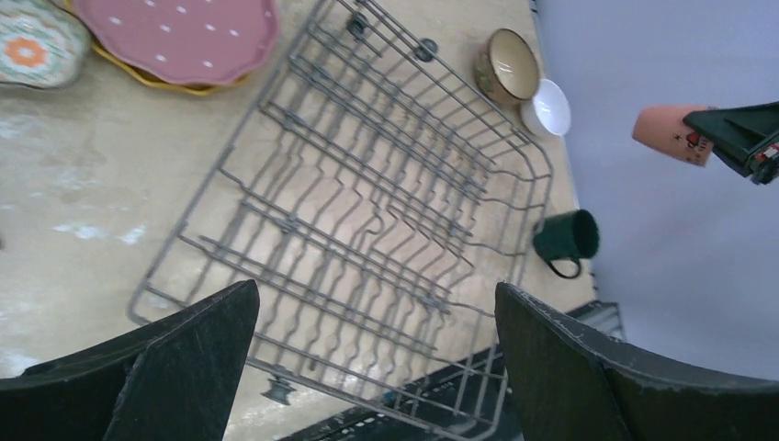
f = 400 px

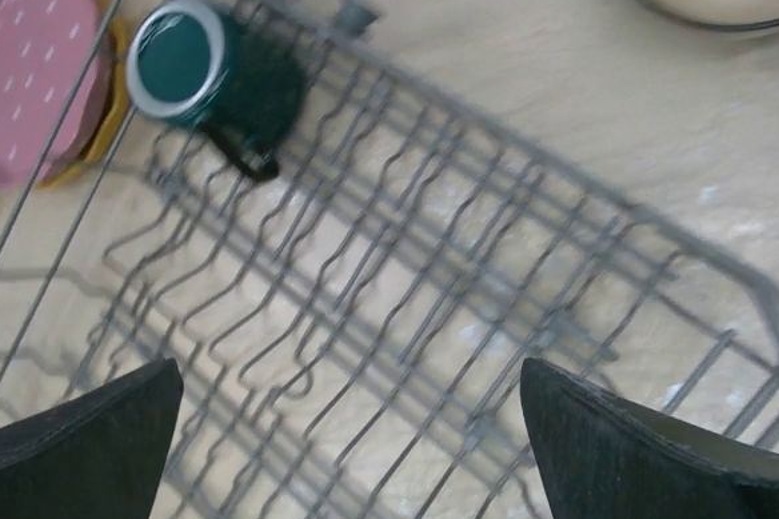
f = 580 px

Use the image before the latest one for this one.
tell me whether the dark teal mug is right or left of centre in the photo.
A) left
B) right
B
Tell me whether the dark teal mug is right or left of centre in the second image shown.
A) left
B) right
A
